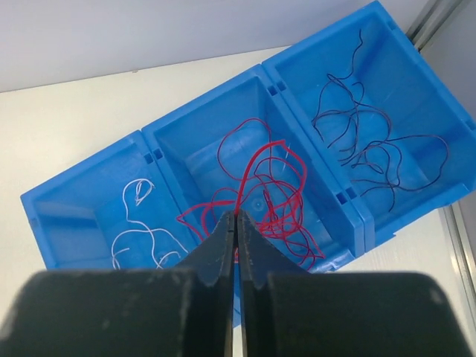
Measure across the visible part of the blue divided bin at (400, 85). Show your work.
Actual size: about 23.8 cm
Edge pixels: (330, 26), (432, 209)
Apparent size = sqrt((432 - 330)^2 + (209 - 26)^2) = 210 px
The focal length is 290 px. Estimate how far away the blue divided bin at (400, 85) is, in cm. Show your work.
Depth = focal length * actual size / apparent size = 290 * 23.8 / 210 = 32.9 cm
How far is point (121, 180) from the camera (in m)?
0.378
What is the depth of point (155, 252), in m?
0.394
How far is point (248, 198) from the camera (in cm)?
40.1
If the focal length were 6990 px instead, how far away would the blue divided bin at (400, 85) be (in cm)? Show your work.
Depth = focal length * actual size / apparent size = 6990 * 23.8 / 210 = 792.2 cm
